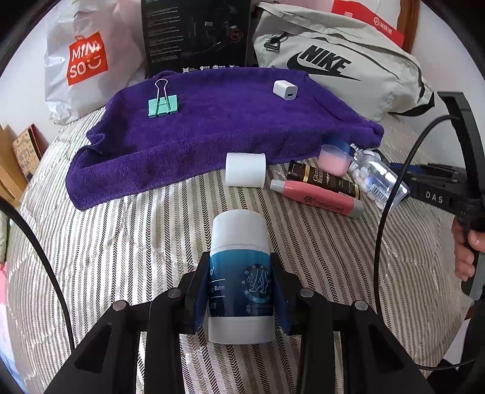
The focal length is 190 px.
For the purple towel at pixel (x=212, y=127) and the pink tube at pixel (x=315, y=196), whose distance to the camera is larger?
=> Of the purple towel at pixel (x=212, y=127) and the pink tube at pixel (x=315, y=196), the more distant from the viewpoint is the purple towel.
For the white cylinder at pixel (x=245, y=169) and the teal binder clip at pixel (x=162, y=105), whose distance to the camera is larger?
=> Of the white cylinder at pixel (x=245, y=169) and the teal binder clip at pixel (x=162, y=105), the more distant from the viewpoint is the teal binder clip.
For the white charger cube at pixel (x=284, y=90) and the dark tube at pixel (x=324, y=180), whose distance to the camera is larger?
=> Of the white charger cube at pixel (x=284, y=90) and the dark tube at pixel (x=324, y=180), the more distant from the viewpoint is the white charger cube.
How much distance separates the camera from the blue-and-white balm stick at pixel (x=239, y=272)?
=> The distance between the lens and the blue-and-white balm stick at pixel (x=239, y=272) is 8.6 centimetres.
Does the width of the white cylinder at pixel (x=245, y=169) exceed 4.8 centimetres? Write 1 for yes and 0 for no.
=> 0
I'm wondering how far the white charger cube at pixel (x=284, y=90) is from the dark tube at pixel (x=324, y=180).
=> The 3D distance between the dark tube at pixel (x=324, y=180) and the white charger cube at pixel (x=284, y=90) comes to 17.3 centimetres.
